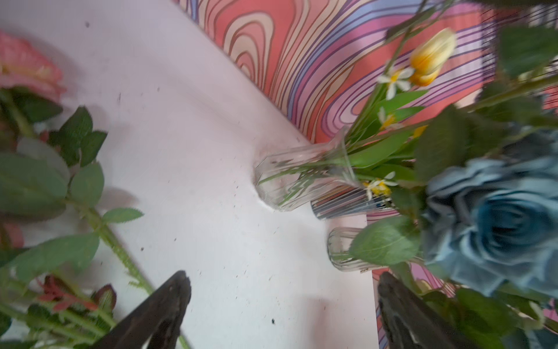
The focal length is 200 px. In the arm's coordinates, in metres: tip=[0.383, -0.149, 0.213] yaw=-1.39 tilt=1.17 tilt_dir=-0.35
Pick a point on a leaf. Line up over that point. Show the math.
Leaf: at (386, 244)
Spot straight below the gripper: (140, 276)
Offset right in the image ≈ 0.089 m
Offset up in the image ≈ 0.022 m
Image right, in the arm's axes = (cos(yaw), sin(yaw)) = (cos(-1.39), sin(-1.39)) = (0.180, -0.984)
Image up, in the arm's axes = (-sin(yaw), cos(yaw)) = (0.984, 0.180)
Move = offset right · image right + offset up · image up = 0.089 · (0.180, -0.984) + 0.022 · (0.984, 0.180) = (0.038, -0.084) m
Target = tip + move = (0.383, -0.149) + (0.038, -0.084) = (0.421, -0.233) m
Length of the move = √(0.038² + (-0.084)²) = 0.092 m
Lined up before moving (within 0.02 m)? 0.092 ≥ 0.02, so no
